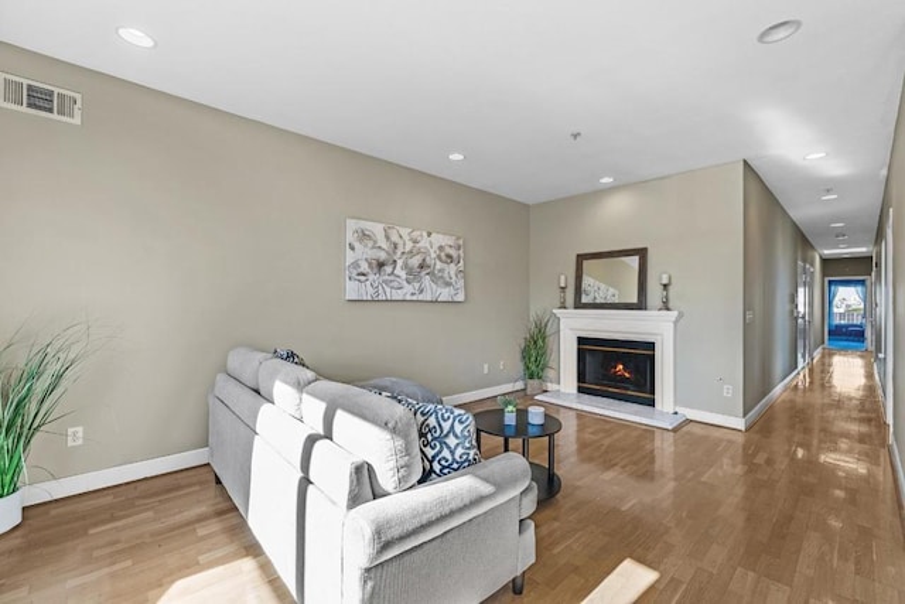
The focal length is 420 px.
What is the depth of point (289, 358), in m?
2.744
